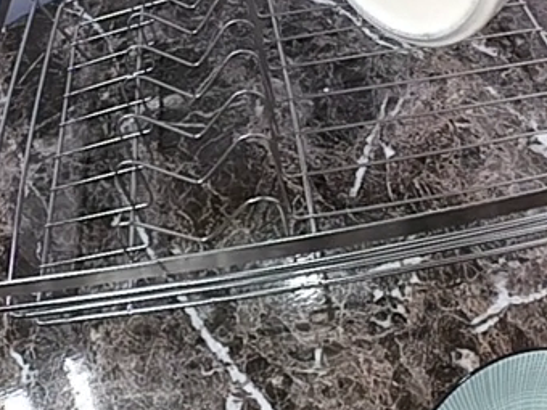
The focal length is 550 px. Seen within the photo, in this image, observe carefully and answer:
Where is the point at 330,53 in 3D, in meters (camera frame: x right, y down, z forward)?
(0.045, -0.115, 0.411)

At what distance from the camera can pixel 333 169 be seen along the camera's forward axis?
14.09 inches

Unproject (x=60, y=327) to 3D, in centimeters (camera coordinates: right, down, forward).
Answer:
(-13.5, 7.9, 32.9)

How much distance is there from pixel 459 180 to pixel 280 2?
225 millimetres

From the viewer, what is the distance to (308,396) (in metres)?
0.286

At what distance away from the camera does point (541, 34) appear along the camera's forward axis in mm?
388

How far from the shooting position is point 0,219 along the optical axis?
1.257 feet

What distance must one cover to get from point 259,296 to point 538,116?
0.740ft

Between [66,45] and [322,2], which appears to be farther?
[66,45]

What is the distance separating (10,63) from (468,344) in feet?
1.523

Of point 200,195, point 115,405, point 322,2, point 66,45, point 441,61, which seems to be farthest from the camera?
point 66,45

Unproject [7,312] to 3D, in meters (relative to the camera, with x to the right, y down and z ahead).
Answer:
(-0.177, 0.074, 0.335)

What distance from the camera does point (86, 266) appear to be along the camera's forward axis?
13.75 inches

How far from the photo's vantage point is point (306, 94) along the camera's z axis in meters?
0.395

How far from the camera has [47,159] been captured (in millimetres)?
405

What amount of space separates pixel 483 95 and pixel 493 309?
156mm

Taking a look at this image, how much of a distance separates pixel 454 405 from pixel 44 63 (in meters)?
0.442

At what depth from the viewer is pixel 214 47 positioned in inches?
17.21

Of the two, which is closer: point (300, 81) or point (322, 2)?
point (300, 81)

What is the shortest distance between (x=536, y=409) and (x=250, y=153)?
24.4 centimetres

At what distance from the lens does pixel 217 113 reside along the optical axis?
40.0 centimetres

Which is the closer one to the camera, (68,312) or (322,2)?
(68,312)

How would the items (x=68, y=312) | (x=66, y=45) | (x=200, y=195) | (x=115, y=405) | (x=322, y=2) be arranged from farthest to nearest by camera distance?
(x=66, y=45) > (x=322, y=2) > (x=200, y=195) > (x=68, y=312) > (x=115, y=405)
